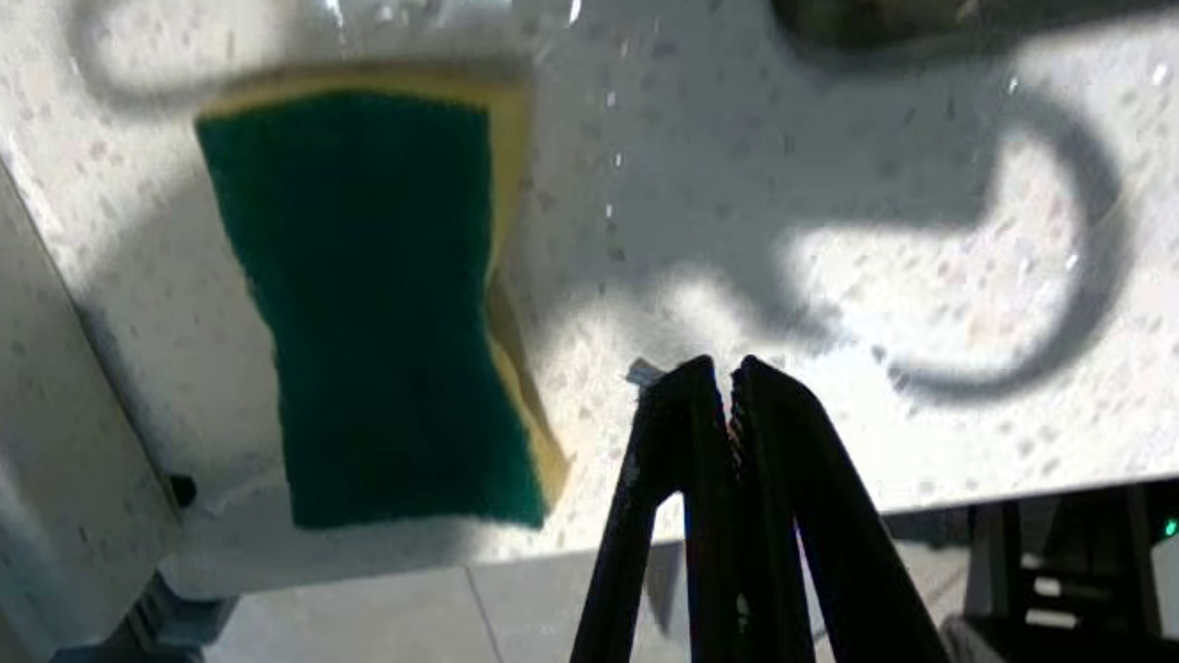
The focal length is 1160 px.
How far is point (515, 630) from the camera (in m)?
1.576
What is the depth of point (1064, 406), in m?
0.251
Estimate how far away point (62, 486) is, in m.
0.245
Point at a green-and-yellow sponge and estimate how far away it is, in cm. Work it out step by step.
Location: (389, 298)
Opposite edges: (358, 62), (404, 520)
Size in the image = √((404 - 358)² + (520 - 62)²) = 460 px
True size ≈ 9.7 cm
Depth = focal length · true size / size in the image = 1160 · 9.7 / 460 = 24.5 cm
